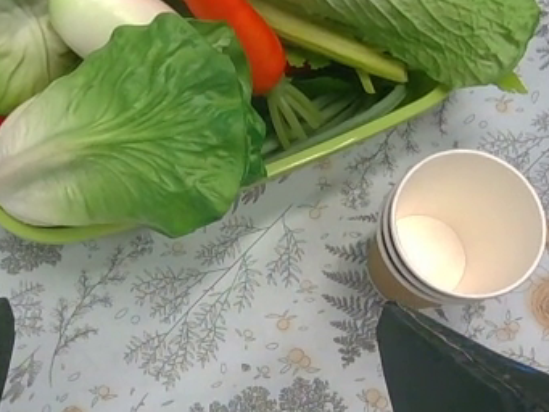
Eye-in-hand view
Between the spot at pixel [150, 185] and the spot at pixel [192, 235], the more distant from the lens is the spot at pixel [192, 235].
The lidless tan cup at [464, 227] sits 44.7 centimeters from the camera.
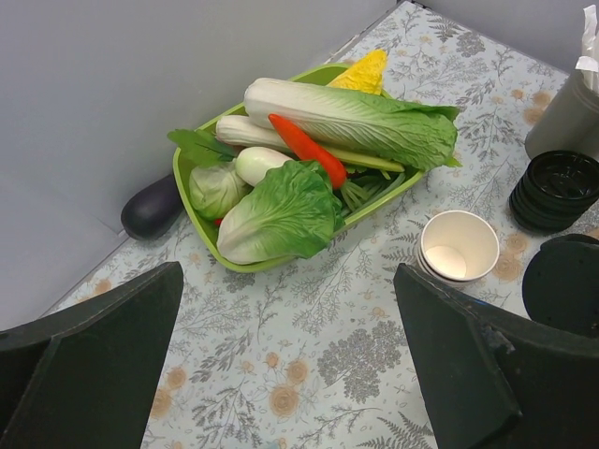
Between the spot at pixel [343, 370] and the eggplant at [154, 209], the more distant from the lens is the eggplant at [154, 209].
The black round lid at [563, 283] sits 20.1 centimeters from the camera.
